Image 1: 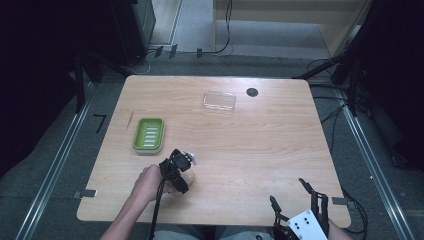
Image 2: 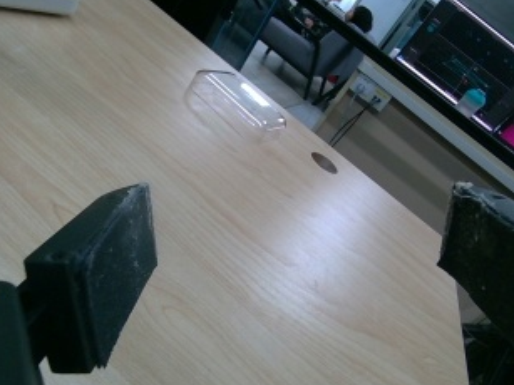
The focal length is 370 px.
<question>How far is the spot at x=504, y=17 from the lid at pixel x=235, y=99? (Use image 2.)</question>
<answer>Between the spot at x=504, y=17 and the lid at pixel x=235, y=99, the distance is 261.4 centimetres.</answer>
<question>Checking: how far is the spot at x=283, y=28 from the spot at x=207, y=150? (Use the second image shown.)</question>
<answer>distance from the spot at x=283, y=28 to the spot at x=207, y=150 is roughly 251.0 centimetres</answer>
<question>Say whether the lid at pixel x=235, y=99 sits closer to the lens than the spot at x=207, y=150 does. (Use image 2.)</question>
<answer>nope</answer>
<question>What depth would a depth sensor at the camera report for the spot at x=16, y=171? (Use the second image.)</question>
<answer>The camera sees the spot at x=16, y=171 at a depth of 24.4 centimetres.</answer>
